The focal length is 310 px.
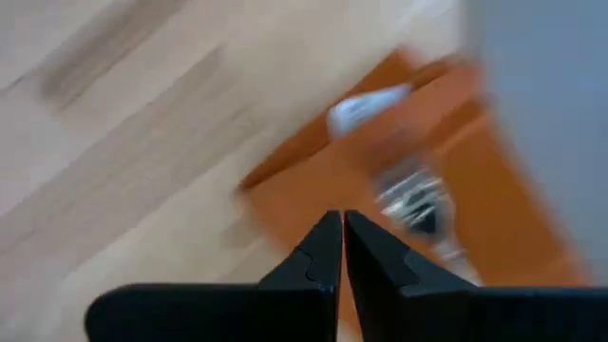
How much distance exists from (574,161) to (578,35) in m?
0.061

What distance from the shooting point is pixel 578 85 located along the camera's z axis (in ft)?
0.490

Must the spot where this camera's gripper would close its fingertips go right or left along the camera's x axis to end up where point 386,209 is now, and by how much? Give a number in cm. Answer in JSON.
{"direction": "right", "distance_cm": 2.8}

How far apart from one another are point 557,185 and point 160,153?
8.12 inches

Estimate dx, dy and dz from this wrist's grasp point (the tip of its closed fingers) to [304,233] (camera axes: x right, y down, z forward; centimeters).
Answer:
(-1.1, 0.9, 3.8)

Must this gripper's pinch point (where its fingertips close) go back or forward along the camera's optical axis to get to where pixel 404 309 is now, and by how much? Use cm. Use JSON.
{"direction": "back", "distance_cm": 5.8}

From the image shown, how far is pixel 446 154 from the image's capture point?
143 mm

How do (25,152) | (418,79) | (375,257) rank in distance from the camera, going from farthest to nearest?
1. (25,152)
2. (418,79)
3. (375,257)

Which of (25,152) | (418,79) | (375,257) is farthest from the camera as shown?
(25,152)

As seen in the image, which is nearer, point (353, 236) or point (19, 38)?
point (353, 236)

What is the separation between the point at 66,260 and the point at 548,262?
0.255m

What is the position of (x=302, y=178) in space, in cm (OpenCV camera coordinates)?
(-0.2, 0.1, 14.0)

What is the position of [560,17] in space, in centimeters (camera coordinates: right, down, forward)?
(12.0, -7.4, 14.4)

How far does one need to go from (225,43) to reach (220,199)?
78 mm

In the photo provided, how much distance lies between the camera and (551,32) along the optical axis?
14.5 centimetres

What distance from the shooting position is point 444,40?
14.7 cm

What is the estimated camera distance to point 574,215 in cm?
16.1

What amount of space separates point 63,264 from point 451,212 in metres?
0.209

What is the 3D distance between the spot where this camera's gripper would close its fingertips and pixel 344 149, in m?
0.041

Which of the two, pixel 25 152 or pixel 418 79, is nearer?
pixel 418 79

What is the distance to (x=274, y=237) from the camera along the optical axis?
0.493ft

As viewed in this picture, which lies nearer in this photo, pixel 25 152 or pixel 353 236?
pixel 353 236

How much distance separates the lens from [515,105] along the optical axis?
151 mm

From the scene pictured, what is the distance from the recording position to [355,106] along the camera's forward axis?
0.136 meters

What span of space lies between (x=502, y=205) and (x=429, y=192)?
1.43 inches

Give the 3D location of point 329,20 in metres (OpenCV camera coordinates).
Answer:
(0.011, -0.074, 0.146)

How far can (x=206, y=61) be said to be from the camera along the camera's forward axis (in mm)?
149
